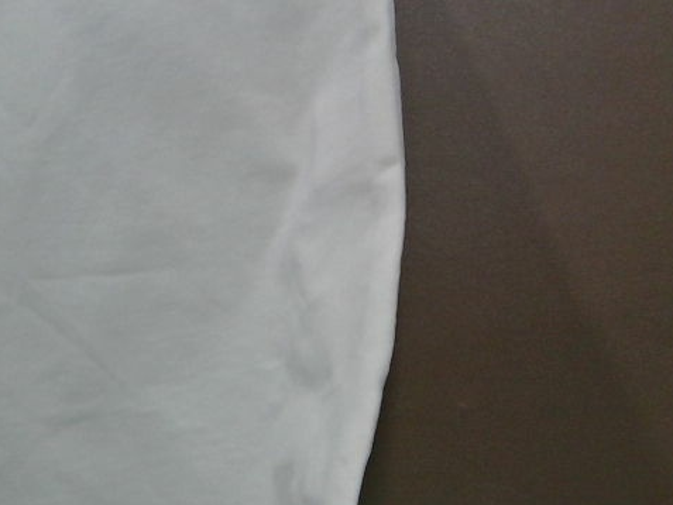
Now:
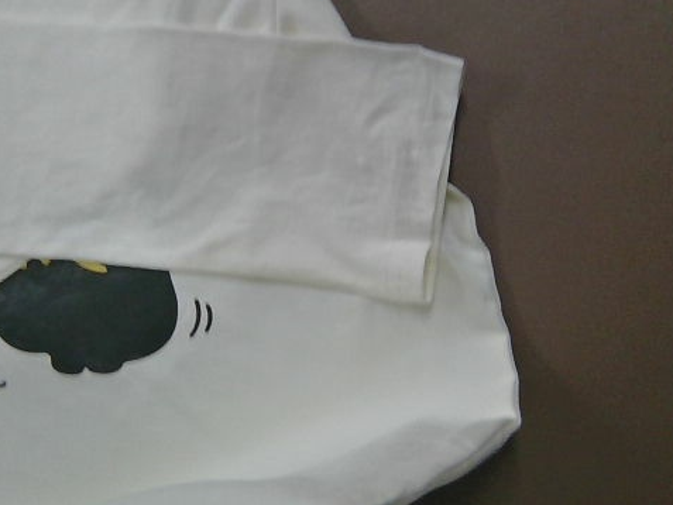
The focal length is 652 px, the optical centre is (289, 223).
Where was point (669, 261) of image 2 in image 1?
out of view
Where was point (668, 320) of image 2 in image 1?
out of view
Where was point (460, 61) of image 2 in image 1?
out of view
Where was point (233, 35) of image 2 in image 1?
out of view
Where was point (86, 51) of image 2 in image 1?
out of view
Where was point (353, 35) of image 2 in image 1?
out of view
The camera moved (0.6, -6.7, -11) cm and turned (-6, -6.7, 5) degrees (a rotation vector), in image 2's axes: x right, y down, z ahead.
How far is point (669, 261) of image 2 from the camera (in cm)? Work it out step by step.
Same point in image 1: out of view, so can't triangulate
Estimated depth: about 28.3 cm
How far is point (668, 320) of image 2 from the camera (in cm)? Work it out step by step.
Same point in image 1: out of view, so can't triangulate
Estimated depth: about 28.5 cm
